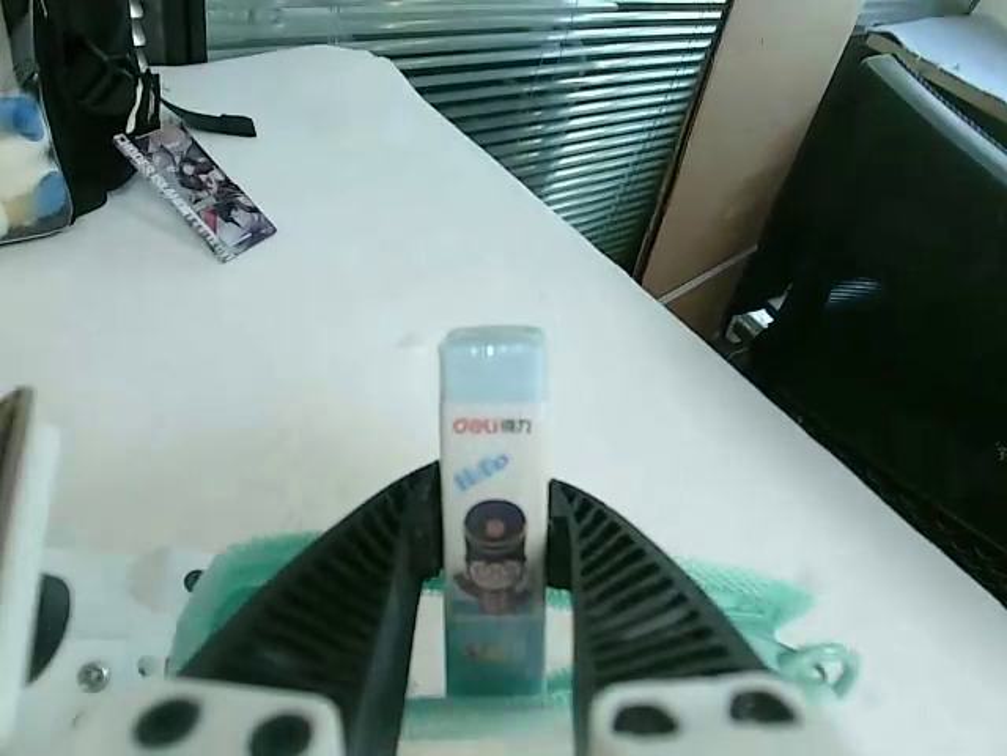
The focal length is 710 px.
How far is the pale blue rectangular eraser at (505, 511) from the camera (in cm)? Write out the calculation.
Physical span ≈ 1.7 cm
Endpoints: (441, 511), (545, 511)
Span in pixels = 545 − 441 = 104 px
Distance from the camera = focal length × physical span ÷ span in pixels = 710 × 1.7 ÷ 104 = 11.6 cm
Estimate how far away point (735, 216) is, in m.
1.25
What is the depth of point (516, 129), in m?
0.93
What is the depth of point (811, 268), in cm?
64.1
